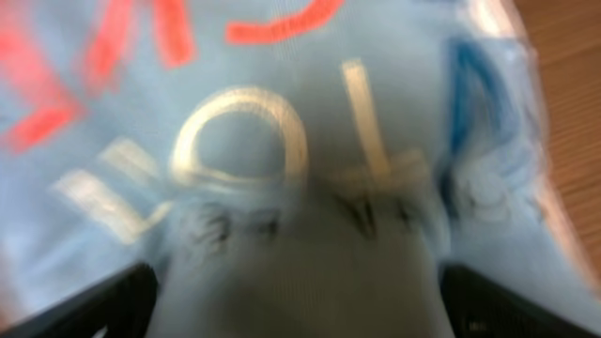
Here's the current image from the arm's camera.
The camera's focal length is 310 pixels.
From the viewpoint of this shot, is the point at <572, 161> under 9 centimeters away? no
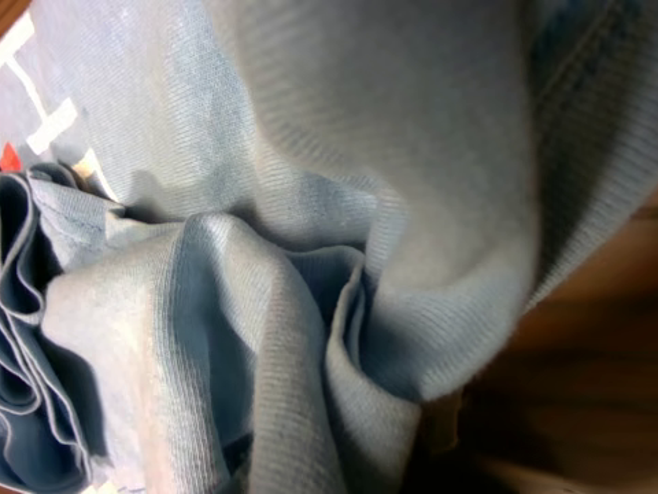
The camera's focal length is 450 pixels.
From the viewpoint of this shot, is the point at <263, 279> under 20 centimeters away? yes
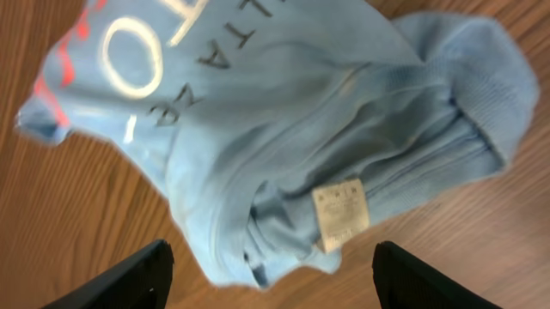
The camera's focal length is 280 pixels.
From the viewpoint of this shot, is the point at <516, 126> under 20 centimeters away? yes
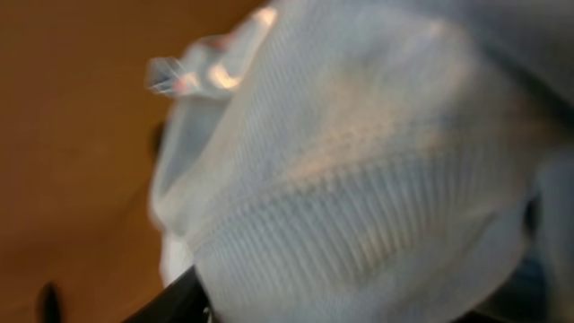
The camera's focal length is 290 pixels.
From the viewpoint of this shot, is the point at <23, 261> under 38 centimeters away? no
